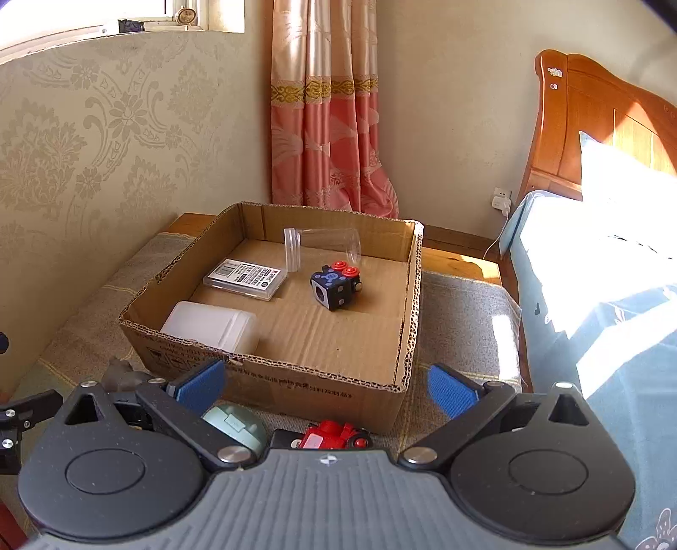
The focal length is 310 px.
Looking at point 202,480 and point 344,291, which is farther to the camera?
point 344,291

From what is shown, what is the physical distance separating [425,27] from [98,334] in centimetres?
141.4

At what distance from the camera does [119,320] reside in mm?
239

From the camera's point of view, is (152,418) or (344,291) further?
(344,291)

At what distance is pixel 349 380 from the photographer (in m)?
0.201

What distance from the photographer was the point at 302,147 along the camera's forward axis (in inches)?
32.37

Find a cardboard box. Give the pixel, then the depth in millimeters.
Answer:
(271, 381), 221 millimeters

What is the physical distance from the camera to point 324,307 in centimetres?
34.3

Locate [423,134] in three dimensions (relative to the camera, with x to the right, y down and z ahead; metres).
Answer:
(0.414, -0.667, 1.198)

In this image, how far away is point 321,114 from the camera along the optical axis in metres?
0.765

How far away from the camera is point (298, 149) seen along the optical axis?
822 millimetres

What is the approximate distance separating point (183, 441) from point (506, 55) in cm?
147.7

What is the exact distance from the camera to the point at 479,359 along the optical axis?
30.8 centimetres

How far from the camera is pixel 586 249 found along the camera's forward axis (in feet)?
2.268

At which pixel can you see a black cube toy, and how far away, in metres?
(337, 286), 0.323 metres

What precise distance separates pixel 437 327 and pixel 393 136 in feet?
3.773

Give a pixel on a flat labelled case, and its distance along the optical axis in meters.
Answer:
[246, 279], 0.354 meters

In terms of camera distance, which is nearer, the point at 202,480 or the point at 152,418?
the point at 202,480

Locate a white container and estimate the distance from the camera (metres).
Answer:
(210, 326), 0.264 metres

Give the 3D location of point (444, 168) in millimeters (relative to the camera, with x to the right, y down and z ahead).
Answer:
(522, -543, 1268)

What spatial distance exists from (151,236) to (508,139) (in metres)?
1.370

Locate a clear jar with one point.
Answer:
(324,246)
